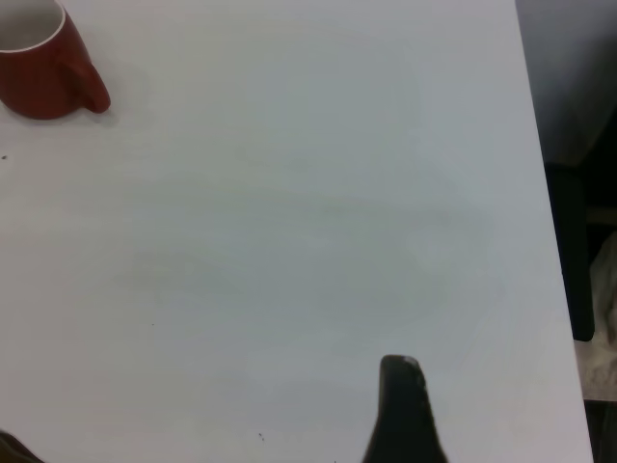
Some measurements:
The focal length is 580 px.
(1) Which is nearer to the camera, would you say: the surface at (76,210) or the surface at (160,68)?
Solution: the surface at (76,210)
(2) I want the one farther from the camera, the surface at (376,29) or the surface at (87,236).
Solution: the surface at (376,29)
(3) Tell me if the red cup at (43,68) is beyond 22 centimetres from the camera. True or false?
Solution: true
